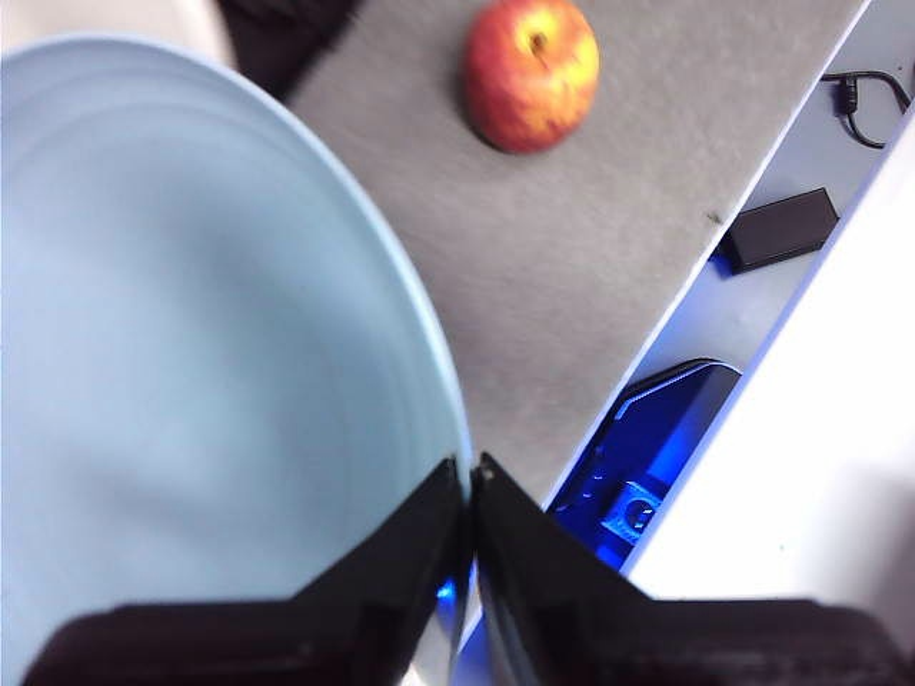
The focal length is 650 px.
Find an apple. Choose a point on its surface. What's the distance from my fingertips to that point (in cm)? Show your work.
Where the fingertips would meet: at (467, 475), depth ≈ 13.3 cm
Apple: at (532, 57), depth ≈ 32.0 cm
Forward = object depth − fingertip depth = 32.0 − 13.3 = 18.7 cm
Right of the fingertips ≈ 3.2 cm
Down from the fingertips ≈ -16.8 cm
Total distance = √(forward² + right² + down²) = √(18.7² + 3.2² + (-16.8)²) = 25.3 cm
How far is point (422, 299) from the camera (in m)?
0.14
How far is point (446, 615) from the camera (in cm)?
10.7
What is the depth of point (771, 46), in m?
0.38
